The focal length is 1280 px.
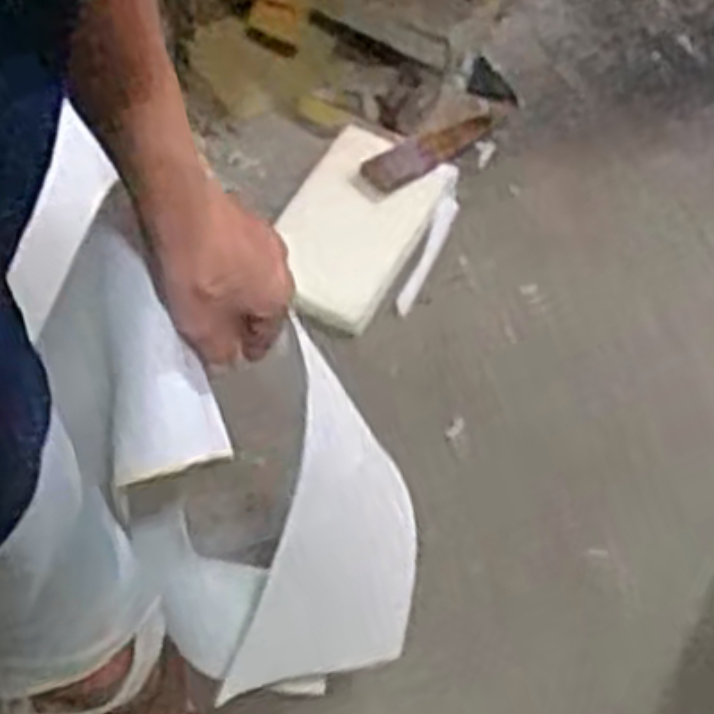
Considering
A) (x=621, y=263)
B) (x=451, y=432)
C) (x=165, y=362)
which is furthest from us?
(x=621, y=263)

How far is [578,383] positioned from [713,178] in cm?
44.6

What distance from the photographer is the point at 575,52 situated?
207.6cm

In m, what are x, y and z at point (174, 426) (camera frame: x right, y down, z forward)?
(-0.105, 0.040, 0.731)

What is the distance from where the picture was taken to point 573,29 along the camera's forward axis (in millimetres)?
2092

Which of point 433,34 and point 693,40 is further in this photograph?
point 693,40

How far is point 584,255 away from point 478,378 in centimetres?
27.7

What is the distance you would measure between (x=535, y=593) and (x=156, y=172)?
0.983 metres

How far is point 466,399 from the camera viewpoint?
1646mm

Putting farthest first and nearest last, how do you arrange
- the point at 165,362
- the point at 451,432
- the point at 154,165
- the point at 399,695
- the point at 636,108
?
the point at 636,108 > the point at 451,432 > the point at 399,695 > the point at 165,362 > the point at 154,165

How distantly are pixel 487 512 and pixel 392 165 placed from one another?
53.1 cm

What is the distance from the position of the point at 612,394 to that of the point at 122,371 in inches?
41.82

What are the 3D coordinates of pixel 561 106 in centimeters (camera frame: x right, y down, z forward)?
(30.6, -37.4, 198.3)

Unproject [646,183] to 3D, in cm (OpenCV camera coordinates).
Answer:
(42.3, -25.1, 192.0)

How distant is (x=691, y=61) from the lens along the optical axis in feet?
6.826

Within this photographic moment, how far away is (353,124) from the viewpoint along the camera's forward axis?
5.897ft

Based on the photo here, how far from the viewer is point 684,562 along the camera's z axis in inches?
60.26

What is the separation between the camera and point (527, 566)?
1.522 metres

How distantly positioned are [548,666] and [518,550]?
6.10 inches

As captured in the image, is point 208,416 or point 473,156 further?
point 473,156

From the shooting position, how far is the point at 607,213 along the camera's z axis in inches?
73.91

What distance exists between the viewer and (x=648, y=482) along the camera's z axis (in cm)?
161.9
